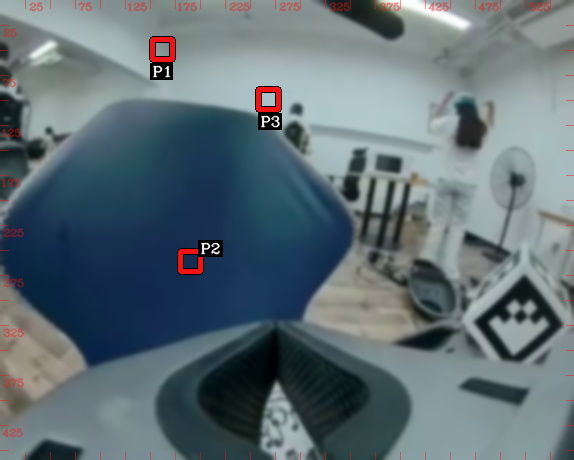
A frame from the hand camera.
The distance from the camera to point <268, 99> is 286.3 cm.
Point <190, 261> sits 22.9 cm from the camera.
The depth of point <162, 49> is 234.8 cm.
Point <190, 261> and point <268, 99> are 333.8 cm apart.
